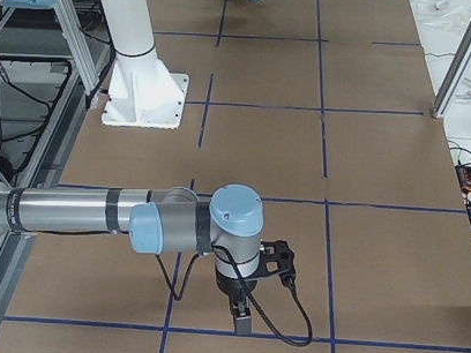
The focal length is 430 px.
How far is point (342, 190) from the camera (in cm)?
126.8
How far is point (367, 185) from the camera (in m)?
1.27
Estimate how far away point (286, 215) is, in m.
1.22
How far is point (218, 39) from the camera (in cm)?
170.4
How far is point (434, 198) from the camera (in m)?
1.25
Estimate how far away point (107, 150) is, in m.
1.36
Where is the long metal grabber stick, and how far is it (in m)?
(470, 89), 1.688 m
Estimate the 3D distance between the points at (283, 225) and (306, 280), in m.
0.18
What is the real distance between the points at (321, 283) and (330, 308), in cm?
6.9
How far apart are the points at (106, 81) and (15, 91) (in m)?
1.49
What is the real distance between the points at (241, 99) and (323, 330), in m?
0.85
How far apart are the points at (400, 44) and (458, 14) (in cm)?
47.5
